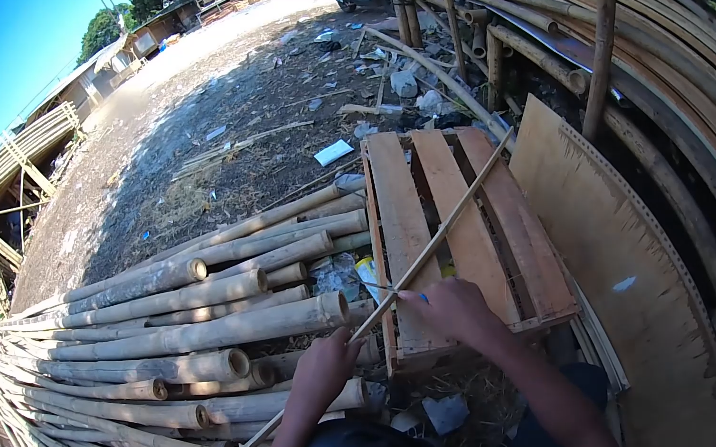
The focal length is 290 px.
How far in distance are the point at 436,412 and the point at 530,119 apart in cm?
93.2

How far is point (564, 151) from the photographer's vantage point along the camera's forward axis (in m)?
0.672

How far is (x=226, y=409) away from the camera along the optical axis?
0.572 metres

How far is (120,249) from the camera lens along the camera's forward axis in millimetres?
1637

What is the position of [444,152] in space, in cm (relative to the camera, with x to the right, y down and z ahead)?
(22.0, -18.2, 70.5)

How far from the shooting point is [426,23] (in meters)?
2.230

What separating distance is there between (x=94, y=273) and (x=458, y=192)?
259.5 centimetres

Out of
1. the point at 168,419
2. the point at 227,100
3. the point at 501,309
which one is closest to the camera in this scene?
the point at 501,309

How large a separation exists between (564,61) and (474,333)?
888 mm

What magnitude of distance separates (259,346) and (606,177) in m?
1.222

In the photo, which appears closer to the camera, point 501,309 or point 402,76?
point 501,309

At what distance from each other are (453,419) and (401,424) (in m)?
0.135

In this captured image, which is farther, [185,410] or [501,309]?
[185,410]

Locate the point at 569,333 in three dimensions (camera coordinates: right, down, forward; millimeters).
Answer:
(597, 300, 613)

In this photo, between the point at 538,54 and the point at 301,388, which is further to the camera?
the point at 538,54

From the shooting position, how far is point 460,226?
1.814ft

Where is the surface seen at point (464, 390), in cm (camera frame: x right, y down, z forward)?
(27.4, 42.5, 62.2)

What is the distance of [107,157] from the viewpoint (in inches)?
128.72

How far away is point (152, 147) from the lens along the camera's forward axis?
8.536ft

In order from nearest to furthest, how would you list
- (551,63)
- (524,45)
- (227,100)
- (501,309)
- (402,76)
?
(501,309), (551,63), (524,45), (402,76), (227,100)

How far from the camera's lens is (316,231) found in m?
0.993

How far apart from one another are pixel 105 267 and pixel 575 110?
3153 millimetres

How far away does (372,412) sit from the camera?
0.650 metres
